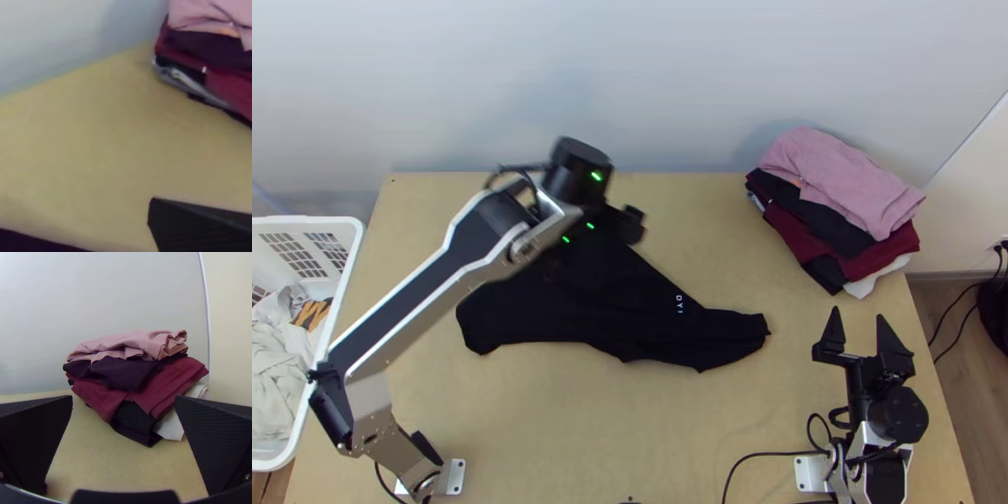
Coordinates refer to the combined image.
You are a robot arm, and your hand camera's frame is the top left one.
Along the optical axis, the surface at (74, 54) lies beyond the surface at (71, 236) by 9.3 in.
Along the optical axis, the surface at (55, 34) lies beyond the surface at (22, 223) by 6.9 in.
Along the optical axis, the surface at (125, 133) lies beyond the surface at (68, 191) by 2.8 in.
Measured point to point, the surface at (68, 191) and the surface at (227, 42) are 12.1 in apart.
